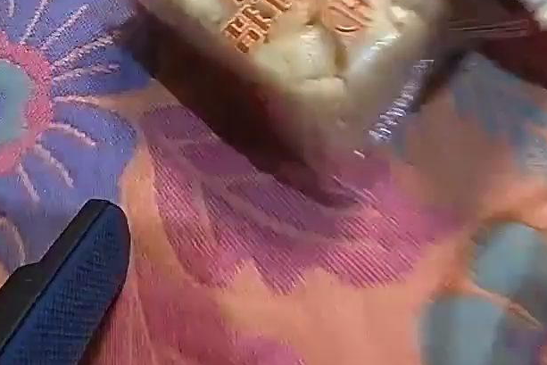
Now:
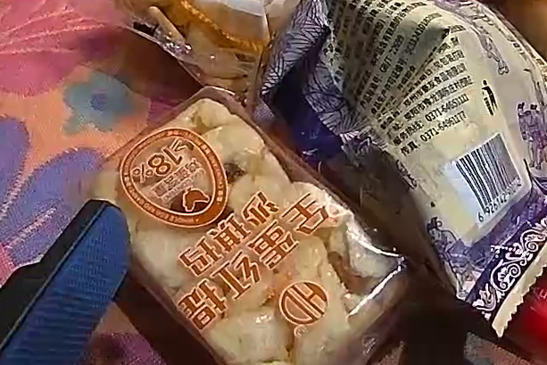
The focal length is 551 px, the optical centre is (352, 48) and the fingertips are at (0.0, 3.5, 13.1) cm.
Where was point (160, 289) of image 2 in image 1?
[201, 30]
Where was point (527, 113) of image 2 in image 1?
out of view
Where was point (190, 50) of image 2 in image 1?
out of view
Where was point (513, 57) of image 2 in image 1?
out of view
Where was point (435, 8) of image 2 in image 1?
out of view
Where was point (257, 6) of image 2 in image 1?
out of view
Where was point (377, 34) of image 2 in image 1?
out of view
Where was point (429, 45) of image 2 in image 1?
out of view
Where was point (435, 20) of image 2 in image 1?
out of view
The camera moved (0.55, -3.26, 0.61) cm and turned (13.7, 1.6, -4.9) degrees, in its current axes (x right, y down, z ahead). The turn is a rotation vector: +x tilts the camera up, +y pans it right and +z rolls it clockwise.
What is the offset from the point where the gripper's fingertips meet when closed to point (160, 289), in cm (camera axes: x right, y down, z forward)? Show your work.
Match in image 1: (201, 30)
Lens distortion: too large to triangulate
Estimated depth ≈ 10.7 cm
Right of the camera ≈ -4.2 cm
Down from the camera ≈ 5.3 cm
From the fingertips = (right, down, depth) - fingertips = (-4.2, 5.3, 10.7) - (0.0, 3.5, 13.1) = (-4.2, 1.8, -2.4) cm
If I closed now, would that point be between the fingertips? maybe
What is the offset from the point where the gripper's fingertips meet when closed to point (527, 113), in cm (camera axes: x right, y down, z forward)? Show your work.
Match in image 1: out of view, so can't triangulate
Estimated depth ≈ 14.5 cm
Right of the camera ≈ 4.8 cm
Down from the camera ≈ 1.8 cm
From the fingertips = (right, down, depth) - fingertips = (4.8, 1.8, 14.5) - (0.0, 3.5, 13.1) = (4.8, -1.7, 1.4) cm
If I closed now, would that point be between the fingertips? no
